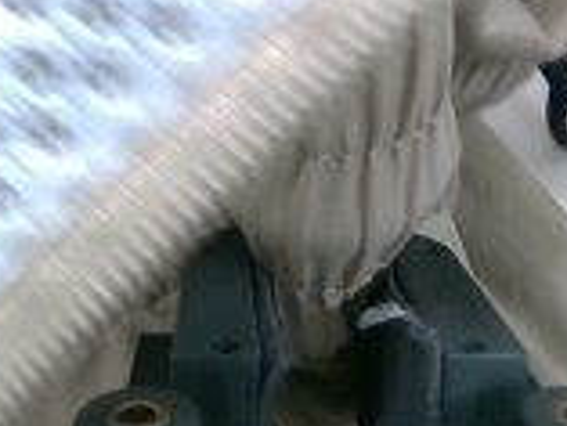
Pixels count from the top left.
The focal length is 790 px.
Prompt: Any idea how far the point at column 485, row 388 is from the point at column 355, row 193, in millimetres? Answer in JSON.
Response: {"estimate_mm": 25}

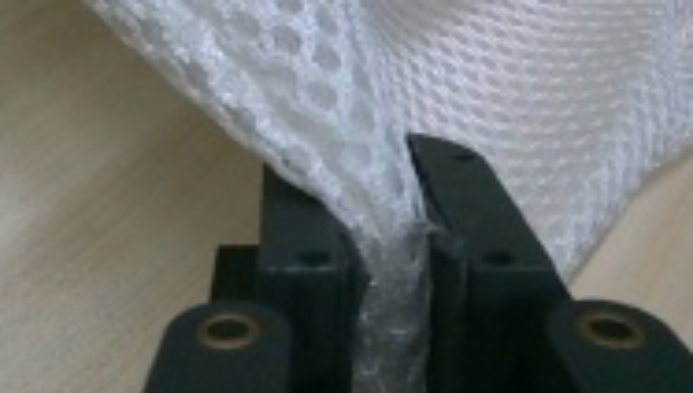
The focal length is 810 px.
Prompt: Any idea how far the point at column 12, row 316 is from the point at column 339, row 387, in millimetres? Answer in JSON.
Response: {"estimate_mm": 62}

